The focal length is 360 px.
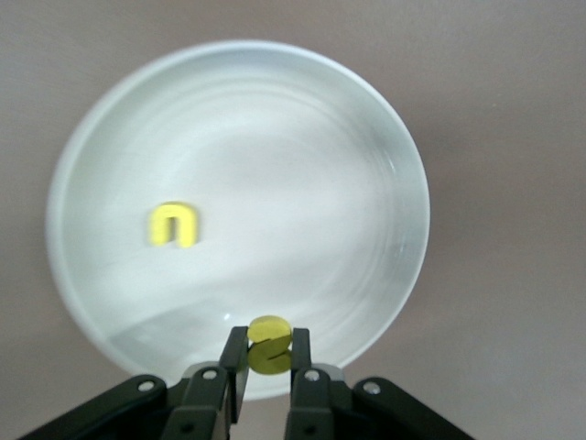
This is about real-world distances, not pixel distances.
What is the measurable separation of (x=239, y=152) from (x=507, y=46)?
0.569 feet

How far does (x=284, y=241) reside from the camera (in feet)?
0.700

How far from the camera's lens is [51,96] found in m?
0.173

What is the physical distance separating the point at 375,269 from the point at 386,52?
0.422 ft

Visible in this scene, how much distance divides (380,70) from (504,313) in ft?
0.675

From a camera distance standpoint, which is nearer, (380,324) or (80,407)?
(80,407)

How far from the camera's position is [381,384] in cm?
11.0

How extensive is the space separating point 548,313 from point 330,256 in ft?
0.645

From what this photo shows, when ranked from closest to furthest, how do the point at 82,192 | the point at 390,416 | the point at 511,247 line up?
1. the point at 390,416
2. the point at 82,192
3. the point at 511,247

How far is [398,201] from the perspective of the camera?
20.9cm

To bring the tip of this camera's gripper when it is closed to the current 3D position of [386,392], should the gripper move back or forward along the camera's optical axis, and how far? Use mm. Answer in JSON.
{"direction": "back", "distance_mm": 57}

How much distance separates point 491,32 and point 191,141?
18.5 centimetres

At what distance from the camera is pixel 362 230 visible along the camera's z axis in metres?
0.219

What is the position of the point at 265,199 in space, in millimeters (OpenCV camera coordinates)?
(-17, -13, 204)

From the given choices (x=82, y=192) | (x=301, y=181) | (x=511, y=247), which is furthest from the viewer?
(x=511, y=247)

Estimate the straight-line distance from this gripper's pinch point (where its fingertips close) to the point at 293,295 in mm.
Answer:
63

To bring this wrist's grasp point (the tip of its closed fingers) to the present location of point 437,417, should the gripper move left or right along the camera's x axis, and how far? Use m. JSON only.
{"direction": "right", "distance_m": 0.050}

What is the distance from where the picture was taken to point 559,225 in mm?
258

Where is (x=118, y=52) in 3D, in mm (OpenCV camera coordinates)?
(-87, -83, 173)

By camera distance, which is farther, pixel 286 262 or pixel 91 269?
pixel 286 262

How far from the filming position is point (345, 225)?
0.217m

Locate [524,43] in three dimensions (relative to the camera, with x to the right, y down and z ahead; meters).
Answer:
(0.139, -0.108, 0.213)

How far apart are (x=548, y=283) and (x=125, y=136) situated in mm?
310

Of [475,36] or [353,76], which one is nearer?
[353,76]

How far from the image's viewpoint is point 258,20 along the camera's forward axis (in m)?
0.181

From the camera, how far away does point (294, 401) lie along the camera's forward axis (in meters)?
0.106

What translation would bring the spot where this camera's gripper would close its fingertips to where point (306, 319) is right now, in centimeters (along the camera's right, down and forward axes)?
(1.8, 0.4, 6.6)
